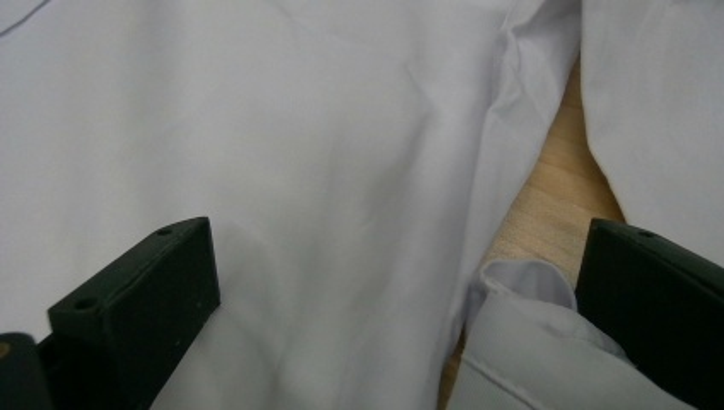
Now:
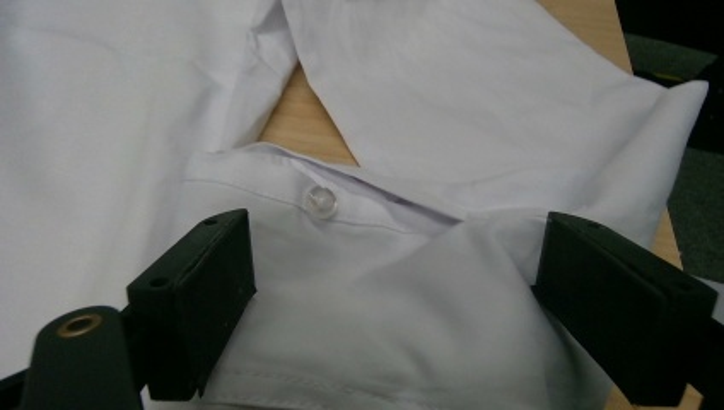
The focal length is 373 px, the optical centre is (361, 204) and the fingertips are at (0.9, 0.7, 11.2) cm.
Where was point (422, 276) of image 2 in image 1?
out of view
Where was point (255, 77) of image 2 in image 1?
[511, 121]
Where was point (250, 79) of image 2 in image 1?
[503, 123]
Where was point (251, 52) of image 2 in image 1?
[513, 74]
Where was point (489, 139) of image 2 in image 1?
out of view
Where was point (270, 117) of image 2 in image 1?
[520, 191]
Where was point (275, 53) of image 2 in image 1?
[541, 80]
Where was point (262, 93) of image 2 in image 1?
[519, 152]
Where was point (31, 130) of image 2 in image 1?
[175, 125]
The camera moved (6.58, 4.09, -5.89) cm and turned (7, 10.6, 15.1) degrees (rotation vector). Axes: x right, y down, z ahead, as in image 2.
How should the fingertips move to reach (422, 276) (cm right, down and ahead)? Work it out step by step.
In image 1: out of view, so can't triangulate
Depth by eye ~ 11.0 cm
Right of the camera = (x - centre x) * depth / focal length = (422 - 361) * 11.0 / 373 = 1.8 cm
Down from the camera = (y - centre y) * depth / focal length = (276 - 204) * 11.0 / 373 = 2.1 cm
From the fingertips = (right, down, depth) - fingertips = (1.8, 2.1, 11.0) - (0.9, 0.7, 11.2) = (0.9, 1.4, -0.2) cm
Would the fingertips close on that exact spot? maybe
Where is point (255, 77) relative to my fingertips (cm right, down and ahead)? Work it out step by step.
In image 1: (511, 121)
Lens distortion: small
With the camera's turn undone = (511, 121) rotated by (-7, -10.6, -15.1) degrees = (415, 146)
Shift in x = 415 - 255 = 160 px
Pixels from centre = 415 - 361 = 54 px
Depth = (focal length * move right - pixels from centre * move ahead) / shift = (373 * 6.58 - 54 * (-5.89)) / 160 = (2454.34 - (-318.06)) / 160 = 2772.4 / 160 = 17.3 cm
Right of the camera = (x - centre x) * depth / focal length = (255 - 361) * 17.3 / 373 = -4.9 cm
Down from the camera = (y - centre y) * depth / focal length = (77 - 204) * 17.3 / 373 = -5.9 cm
From the fingertips = (right, down, depth) - fingertips = (-4.9, -5.9, 17.3) - (0.9, 0.7, 11.2) = (-5.8, -6.6, 6.1) cm
Would the fingertips close on that exact spot? no
